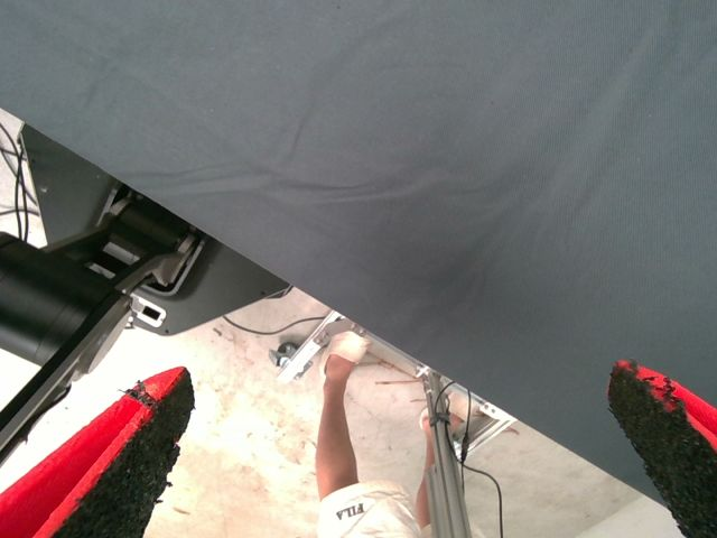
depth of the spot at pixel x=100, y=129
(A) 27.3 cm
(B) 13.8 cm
(A) 27.3 cm
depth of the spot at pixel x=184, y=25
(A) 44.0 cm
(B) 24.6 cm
(B) 24.6 cm
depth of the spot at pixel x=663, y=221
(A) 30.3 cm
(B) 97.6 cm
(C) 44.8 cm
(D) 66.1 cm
(A) 30.3 cm
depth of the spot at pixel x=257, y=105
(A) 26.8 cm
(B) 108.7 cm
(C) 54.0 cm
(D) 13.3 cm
(A) 26.8 cm
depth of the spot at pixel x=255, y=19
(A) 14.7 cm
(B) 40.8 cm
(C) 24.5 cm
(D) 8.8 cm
(C) 24.5 cm
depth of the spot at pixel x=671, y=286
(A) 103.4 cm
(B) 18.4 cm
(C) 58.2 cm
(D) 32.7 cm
(D) 32.7 cm
